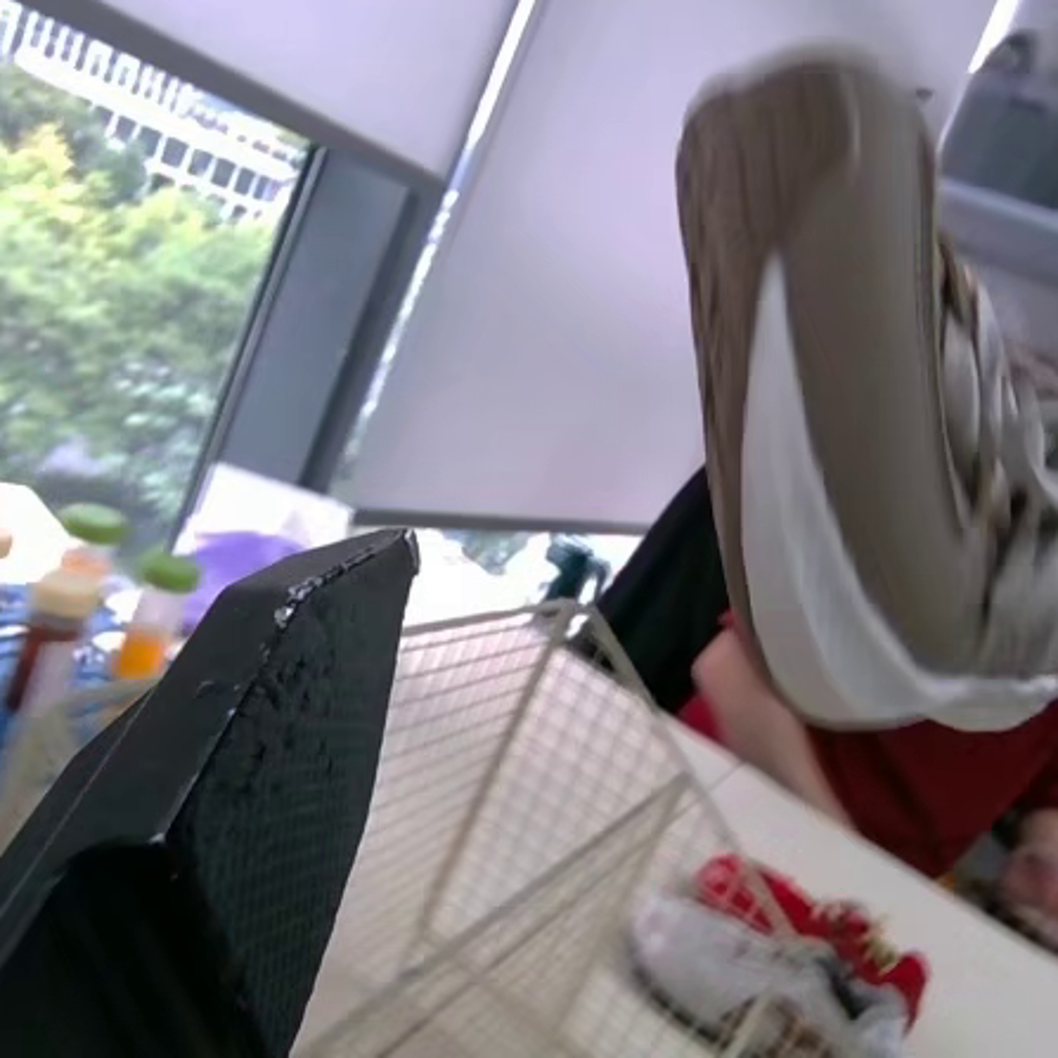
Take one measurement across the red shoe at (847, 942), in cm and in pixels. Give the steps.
Actual size ≈ 14.6 cm
Opposite edges: (708, 864), (924, 986)
Apparent size = √((924 − 708)² + (986 − 864)²) = 248 px
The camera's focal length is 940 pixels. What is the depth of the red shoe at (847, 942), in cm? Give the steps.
Distance from the camera = focal length × actual size / apparent size = 940 × 14.6 / 248 = 55.3 cm
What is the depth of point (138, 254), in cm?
105.7
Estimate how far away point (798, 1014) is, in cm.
48.7
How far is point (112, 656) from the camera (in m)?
0.474
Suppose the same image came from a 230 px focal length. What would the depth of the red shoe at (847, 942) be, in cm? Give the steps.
Distance from the camera = focal length × actual size / apparent size = 230 × 14.6 / 248 = 13.5 cm
